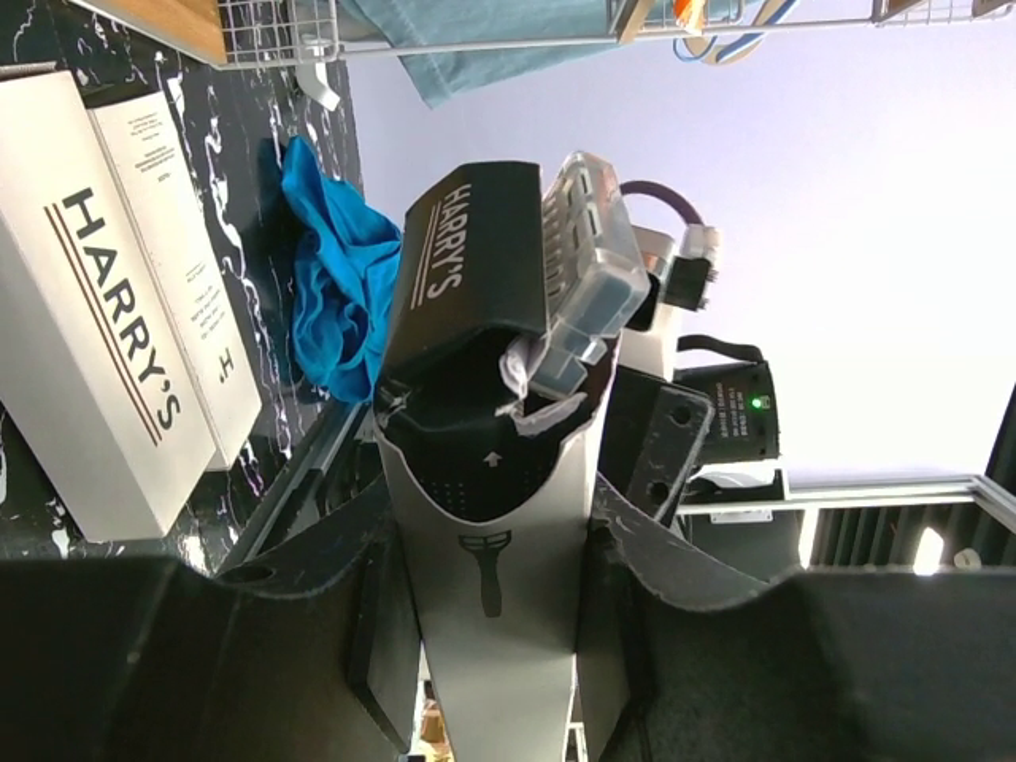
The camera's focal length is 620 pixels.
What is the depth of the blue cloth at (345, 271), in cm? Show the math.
Real size ≈ 20.7 cm
Edges: (339, 180), (354, 400)
Size in pixels = sqrt((354 - 339)^2 + (400 - 180)^2) = 221 px
Depth = focal length * real size / size in pixels = 620 * 20.7 / 221 = 58.1 cm
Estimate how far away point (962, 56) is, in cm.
73.6
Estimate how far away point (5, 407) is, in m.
0.212
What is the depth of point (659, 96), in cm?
76.2
